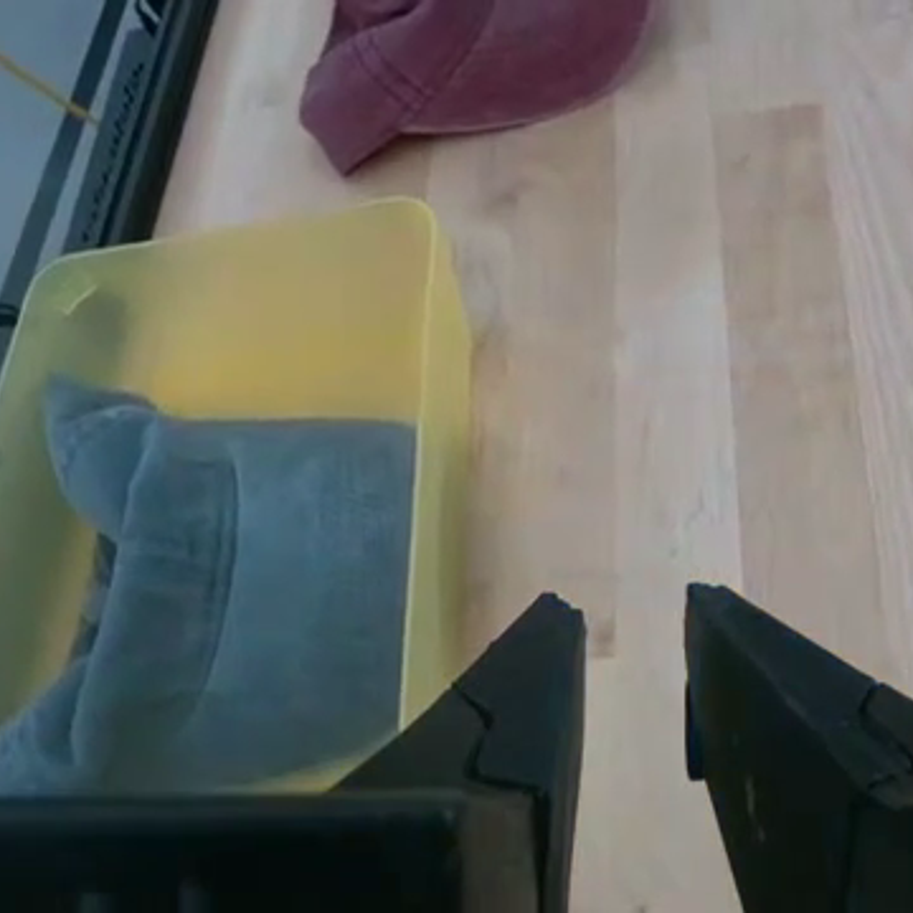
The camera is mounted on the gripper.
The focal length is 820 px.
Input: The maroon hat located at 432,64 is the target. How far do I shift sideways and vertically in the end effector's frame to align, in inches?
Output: Left by 2.6 inches and up by 4.0 inches.
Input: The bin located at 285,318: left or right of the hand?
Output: Left.
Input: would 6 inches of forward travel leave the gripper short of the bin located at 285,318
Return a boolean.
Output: True
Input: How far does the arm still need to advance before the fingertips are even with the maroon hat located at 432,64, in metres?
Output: About 0.330 metres.
